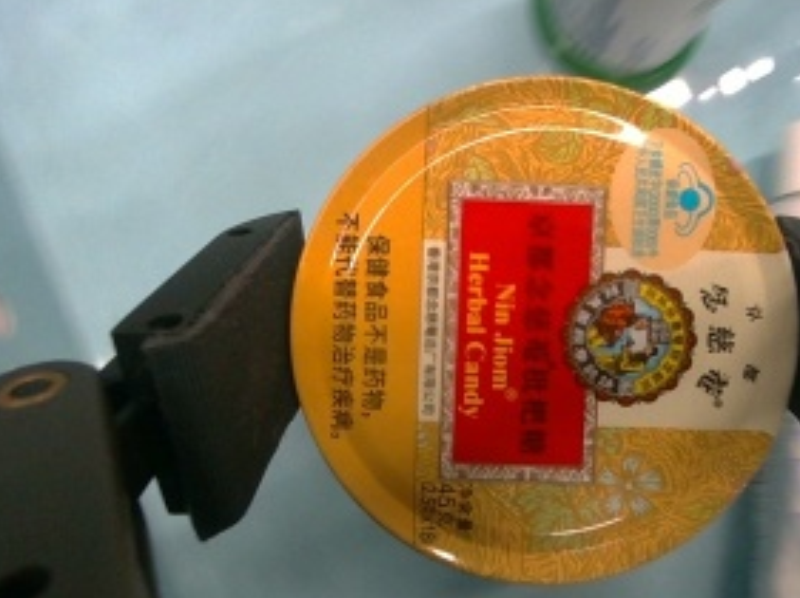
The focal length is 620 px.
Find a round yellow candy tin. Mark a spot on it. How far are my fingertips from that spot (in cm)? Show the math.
Where the fingertips would meet: pixel (519, 283), depth ≈ 10.8 cm
Round yellow candy tin: pixel (545, 314), depth ≈ 7.7 cm
Forward = object depth - fingertip depth = 7.7 - 10.8 = -3.1 cm
Right of the fingertips ≈ 0.2 cm
Down from the fingertips ≈ 0.5 cm
Distance = √(forward² + right² + down²) = √((-3.1)² + 0.2² + 0.5²) = 3.1 cm
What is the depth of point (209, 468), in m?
0.069
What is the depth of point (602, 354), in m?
0.077
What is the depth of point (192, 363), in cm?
6.4
